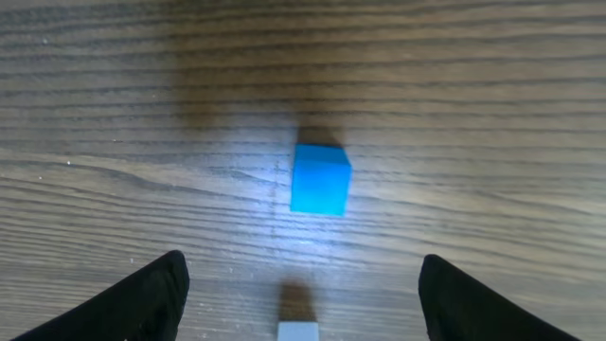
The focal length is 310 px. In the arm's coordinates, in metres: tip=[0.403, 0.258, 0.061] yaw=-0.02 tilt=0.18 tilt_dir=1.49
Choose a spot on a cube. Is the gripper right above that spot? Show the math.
Cube: at (318, 178)
Spot straight below the gripper: (302, 208)
Gap right in the picture ≈ 0.007 m
Gap up in the picture ≈ 0.015 m
Picture right, in the arm's axes = (cos(yaw), sin(yaw)) = (cos(-0.02), sin(-0.02)) = (1.000, -0.020)
Picture up, in the arm's axes = (-sin(yaw), cos(yaw)) = (0.020, 1.000)
Move = gap right × picture right + gap up × picture up = 0.007 × (1.000, -0.020) + 0.015 × (0.020, 1.000) = (0.007, 0.015) m
Goal = tip + move = (0.403, 0.258) + (0.007, 0.015) = (0.410, 0.273) m
Length of the move = √(0.007² + 0.015²) = 0.017 m
Lined up (within 0.02 m)? 0.017 < 0.02, so yes
